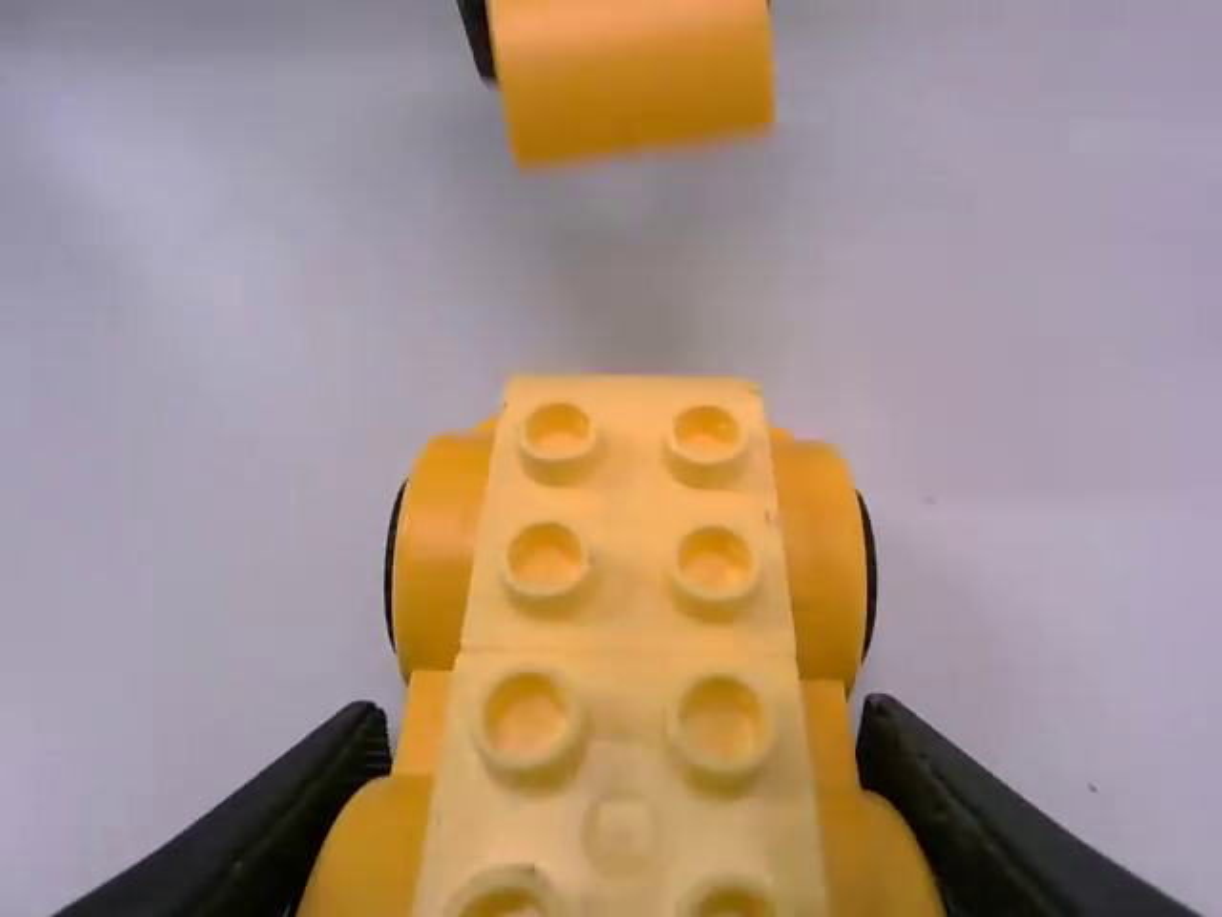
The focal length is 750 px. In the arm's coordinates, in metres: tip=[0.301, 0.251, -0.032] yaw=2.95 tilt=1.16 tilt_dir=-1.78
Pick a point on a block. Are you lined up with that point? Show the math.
Block: at (613, 784)
Spot straight below the gripper: (618, 742)
Gap right in the image ≈ -0.001 m
Gap up in the image ≈ -0.014 m
Image right, in the arm's axes = (cos(yaw), sin(yaw)) = (cos(2.95), sin(2.95)) = (-0.982, 0.190)
Image up, in the arm's axes = (-sin(yaw), cos(yaw)) = (-0.190, -0.982)
Move = gap right × image right + gap up × image up = -0.001 × (-0.982, 0.190) + (-0.014) × (-0.190, -0.982) = (0.004, 0.014) m
Target = tip + move = (0.301, 0.251) + (0.004, 0.014) = (0.305, 0.265) m
Length of the move = √(0.004² + 0.014²) = 0.015 m
Lined up (within 0.02 m)? 0.015 < 0.02, so yes
